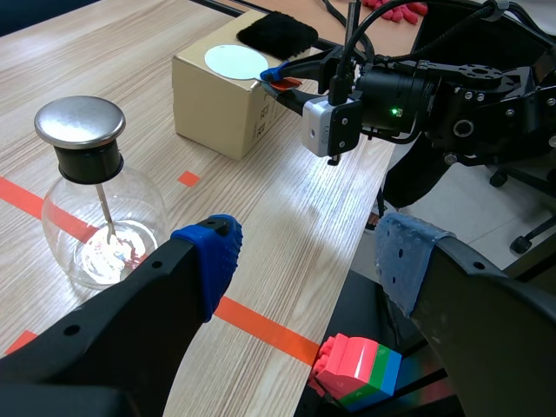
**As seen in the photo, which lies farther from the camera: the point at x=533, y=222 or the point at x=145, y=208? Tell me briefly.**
That's the point at x=533, y=222.

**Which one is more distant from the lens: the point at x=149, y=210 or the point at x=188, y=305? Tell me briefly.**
The point at x=149, y=210 is further away.

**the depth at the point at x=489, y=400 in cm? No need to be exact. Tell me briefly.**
It's roughly 8 cm from the lens.

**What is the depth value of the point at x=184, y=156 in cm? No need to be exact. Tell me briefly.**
Approximately 41 cm.

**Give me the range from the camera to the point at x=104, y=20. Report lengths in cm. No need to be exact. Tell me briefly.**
It's roughly 56 cm from the lens.

